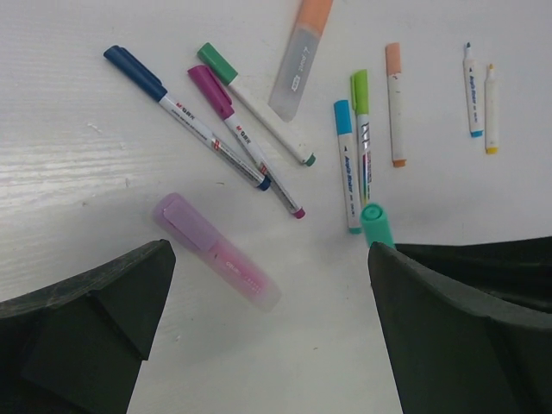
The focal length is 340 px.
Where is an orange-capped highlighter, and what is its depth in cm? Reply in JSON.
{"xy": [297, 60], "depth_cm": 27.0}
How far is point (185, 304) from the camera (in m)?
0.24
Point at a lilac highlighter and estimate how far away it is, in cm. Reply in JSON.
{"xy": [175, 215], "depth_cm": 22.3}
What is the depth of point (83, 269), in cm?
21.2
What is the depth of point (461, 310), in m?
0.07
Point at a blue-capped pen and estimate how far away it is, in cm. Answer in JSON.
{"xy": [117, 55], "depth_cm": 21.0}
